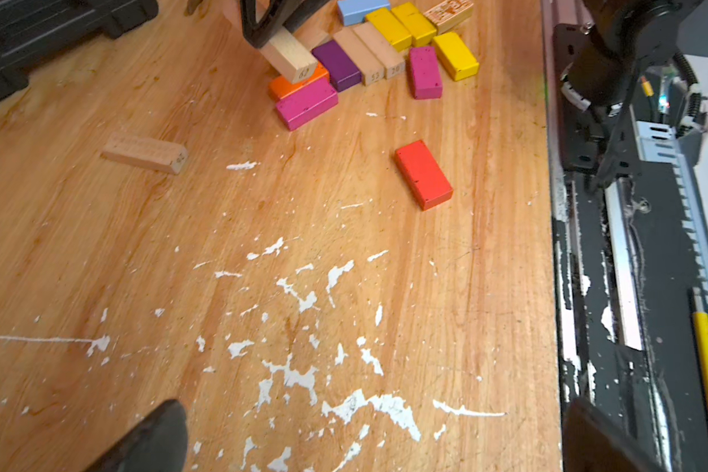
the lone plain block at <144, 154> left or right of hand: left
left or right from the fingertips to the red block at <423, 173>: right
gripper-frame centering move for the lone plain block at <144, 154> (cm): left: 22.0; down: 3.9
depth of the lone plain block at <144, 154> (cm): 36.5
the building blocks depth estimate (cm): 43.3
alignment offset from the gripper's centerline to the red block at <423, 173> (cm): right: 4.5; down: 4.9
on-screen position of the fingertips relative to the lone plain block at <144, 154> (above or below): below
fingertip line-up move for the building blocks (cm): right: 0.3; up: 4.0
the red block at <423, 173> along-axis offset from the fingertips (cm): 26.1
